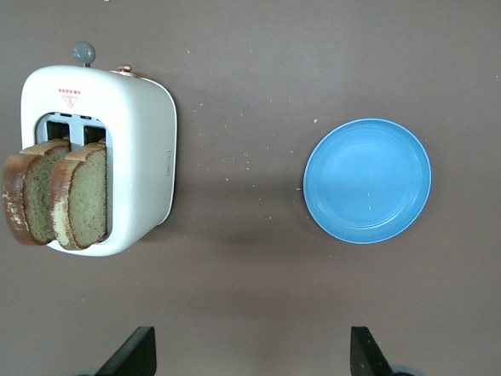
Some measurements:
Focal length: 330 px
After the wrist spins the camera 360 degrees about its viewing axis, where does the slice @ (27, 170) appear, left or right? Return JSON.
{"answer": "left"}
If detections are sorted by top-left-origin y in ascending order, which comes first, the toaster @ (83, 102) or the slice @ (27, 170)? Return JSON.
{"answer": "the toaster"}
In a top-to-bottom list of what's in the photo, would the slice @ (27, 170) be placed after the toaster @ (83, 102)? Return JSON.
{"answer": "yes"}
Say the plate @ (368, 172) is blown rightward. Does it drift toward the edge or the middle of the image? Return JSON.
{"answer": "the edge"}
